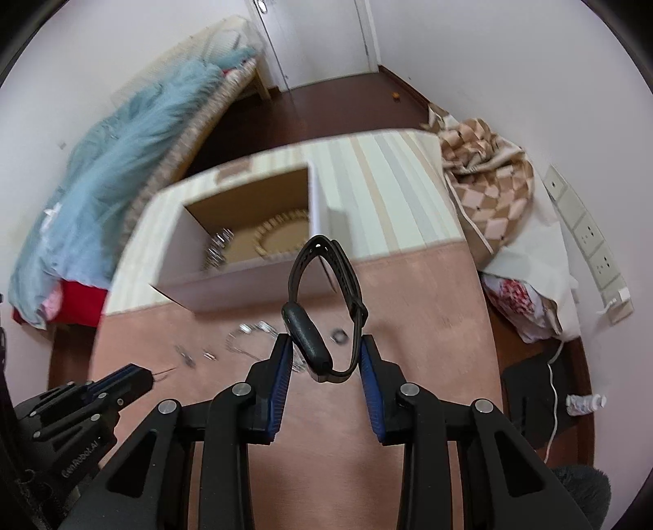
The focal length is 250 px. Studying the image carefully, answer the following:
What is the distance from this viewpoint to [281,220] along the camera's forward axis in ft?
1.00

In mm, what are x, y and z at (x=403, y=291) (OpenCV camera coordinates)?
(75, 13, 230)

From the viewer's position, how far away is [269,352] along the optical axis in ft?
0.76

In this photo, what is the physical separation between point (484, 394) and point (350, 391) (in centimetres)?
11.9

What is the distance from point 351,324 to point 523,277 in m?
0.48

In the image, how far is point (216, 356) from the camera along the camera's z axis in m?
0.24

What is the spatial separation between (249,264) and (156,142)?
2.175 feet

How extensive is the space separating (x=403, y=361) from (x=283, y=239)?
0.625ft

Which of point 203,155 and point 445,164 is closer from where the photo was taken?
point 445,164

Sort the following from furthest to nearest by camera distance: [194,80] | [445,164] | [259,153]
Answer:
[259,153] > [194,80] > [445,164]

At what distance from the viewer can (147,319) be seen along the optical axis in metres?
0.29

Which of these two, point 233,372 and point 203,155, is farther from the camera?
point 203,155

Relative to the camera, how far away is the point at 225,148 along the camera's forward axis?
145.2 centimetres

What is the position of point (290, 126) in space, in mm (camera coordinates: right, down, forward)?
(-213, -965, 1389)

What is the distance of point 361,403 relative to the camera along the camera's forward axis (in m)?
0.19

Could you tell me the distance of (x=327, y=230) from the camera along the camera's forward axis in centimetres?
25.0

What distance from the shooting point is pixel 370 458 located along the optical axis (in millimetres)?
164
